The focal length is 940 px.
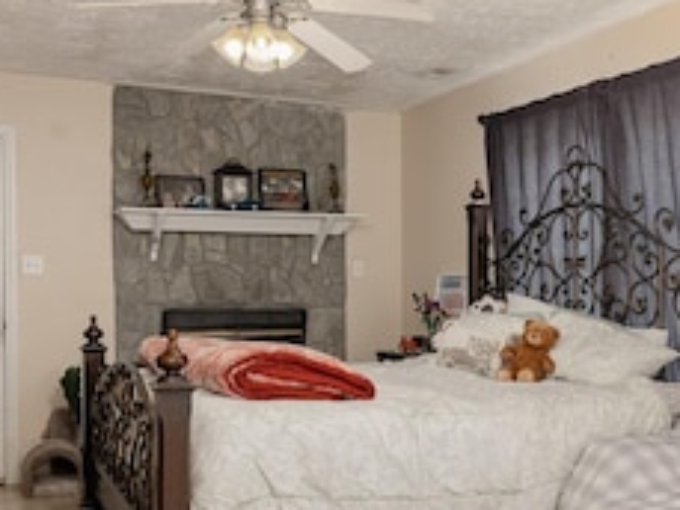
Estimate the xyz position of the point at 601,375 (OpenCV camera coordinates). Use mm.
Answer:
(1071, 491, 3724)

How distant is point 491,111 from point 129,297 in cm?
246

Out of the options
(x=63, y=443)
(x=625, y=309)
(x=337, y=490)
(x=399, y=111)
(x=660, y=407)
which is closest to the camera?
(x=337, y=490)

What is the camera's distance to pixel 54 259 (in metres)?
5.76

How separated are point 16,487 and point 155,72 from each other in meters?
2.47

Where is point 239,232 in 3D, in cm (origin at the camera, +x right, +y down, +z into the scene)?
(-62, -14, 613)

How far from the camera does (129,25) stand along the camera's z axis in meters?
4.60

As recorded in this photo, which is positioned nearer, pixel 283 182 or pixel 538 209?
pixel 538 209

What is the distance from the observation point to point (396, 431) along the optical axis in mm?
3090

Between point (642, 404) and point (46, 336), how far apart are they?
3628 mm

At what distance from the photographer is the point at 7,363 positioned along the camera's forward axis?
562 cm

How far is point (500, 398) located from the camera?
3.45m

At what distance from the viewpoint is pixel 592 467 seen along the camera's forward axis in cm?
312

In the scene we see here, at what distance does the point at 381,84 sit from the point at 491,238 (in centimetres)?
121

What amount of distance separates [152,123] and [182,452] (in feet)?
11.3

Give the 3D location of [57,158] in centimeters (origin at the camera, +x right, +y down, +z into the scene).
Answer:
(-162, -56, 576)

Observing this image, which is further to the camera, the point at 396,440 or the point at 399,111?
the point at 399,111

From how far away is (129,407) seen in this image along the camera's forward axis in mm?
3687

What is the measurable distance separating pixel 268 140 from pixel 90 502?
8.46ft

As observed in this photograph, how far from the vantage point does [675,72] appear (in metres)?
3.88

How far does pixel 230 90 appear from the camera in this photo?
237 inches

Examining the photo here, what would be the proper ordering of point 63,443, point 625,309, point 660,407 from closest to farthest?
point 660,407, point 625,309, point 63,443

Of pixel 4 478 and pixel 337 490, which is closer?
pixel 337 490
